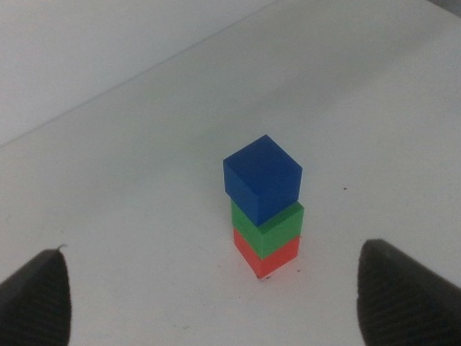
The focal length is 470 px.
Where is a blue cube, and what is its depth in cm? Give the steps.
Location: (263, 172)
Edges: (243, 148), (283, 208)
Span in pixels = sqrt((283 - 243)**2 + (208 - 148)**2) = 72 px
Physical span ~ 6.9 cm
Depth = focal length * physical span / span in pixels = 470 * 6.9 / 72 = 45.0 cm
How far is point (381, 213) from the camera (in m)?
0.533
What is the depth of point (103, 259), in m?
0.540
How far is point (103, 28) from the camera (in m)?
0.642
